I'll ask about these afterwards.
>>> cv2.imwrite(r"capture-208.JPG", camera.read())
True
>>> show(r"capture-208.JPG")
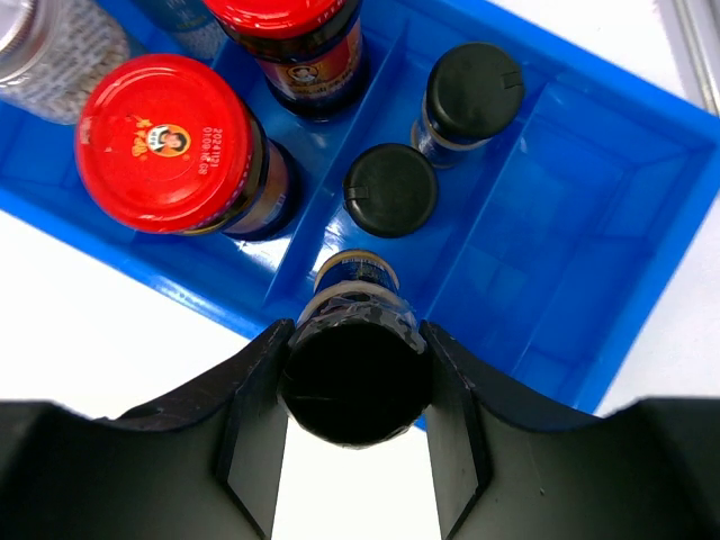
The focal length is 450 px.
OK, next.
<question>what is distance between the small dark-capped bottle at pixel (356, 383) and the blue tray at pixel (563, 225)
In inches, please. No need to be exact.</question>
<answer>9</answer>
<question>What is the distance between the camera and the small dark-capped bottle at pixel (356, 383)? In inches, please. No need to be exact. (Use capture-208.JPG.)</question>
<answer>5</answer>
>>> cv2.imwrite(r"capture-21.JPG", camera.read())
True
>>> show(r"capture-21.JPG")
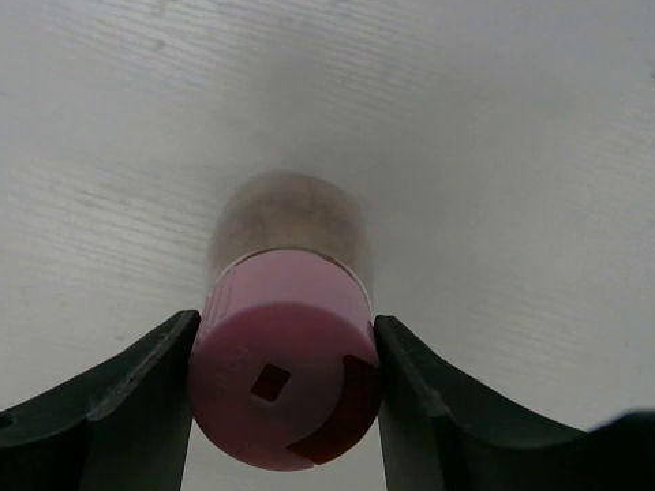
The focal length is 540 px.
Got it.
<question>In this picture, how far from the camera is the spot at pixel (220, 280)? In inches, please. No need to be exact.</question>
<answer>5</answer>
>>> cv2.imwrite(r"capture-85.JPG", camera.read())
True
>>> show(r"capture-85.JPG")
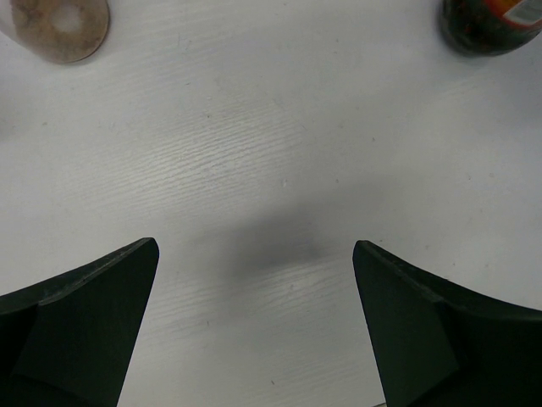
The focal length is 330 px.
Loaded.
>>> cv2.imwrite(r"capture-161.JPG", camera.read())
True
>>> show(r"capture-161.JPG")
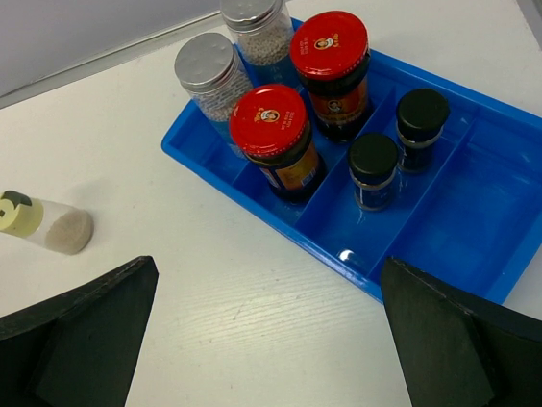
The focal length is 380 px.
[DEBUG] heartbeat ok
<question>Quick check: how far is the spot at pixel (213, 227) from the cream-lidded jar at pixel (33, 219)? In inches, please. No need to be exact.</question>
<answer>8</answer>
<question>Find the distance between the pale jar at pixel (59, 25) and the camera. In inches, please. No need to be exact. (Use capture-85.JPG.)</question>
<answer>8</answer>
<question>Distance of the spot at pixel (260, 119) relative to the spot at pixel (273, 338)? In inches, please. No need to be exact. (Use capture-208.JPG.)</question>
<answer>8</answer>
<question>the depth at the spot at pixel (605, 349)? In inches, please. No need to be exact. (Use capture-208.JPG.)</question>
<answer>8</answer>
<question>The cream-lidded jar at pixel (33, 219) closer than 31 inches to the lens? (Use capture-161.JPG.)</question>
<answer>yes</answer>
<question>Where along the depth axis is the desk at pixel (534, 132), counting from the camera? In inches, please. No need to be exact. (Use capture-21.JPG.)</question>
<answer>9</answer>
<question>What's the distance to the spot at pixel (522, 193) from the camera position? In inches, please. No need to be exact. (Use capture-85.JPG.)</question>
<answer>10</answer>
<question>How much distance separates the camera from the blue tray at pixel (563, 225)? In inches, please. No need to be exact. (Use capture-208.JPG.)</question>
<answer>11</answer>
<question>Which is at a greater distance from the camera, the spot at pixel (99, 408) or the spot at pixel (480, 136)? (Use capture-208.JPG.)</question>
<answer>spot at pixel (99, 408)</answer>
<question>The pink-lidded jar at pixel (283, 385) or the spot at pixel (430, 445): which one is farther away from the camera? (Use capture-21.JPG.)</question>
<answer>pink-lidded jar at pixel (283, 385)</answer>
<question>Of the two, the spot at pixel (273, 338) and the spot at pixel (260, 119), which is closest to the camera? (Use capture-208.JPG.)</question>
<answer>spot at pixel (273, 338)</answer>
